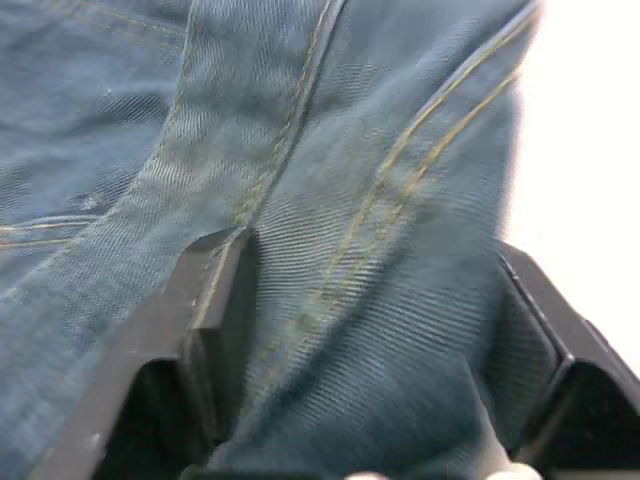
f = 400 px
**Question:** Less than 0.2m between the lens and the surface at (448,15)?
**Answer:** yep

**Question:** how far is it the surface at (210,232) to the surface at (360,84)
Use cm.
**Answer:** 5.3cm

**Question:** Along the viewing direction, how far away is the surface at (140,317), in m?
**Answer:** 0.062m

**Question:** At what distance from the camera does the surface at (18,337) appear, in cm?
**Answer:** 9.2cm

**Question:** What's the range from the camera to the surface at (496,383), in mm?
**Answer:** 68mm

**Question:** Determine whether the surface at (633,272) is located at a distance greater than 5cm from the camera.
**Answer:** yep

